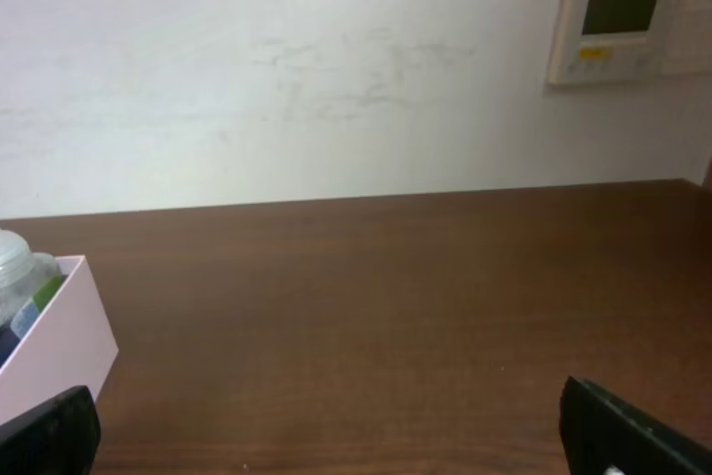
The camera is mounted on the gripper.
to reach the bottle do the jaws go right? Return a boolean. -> False
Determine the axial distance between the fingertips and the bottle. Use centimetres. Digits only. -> 15.7
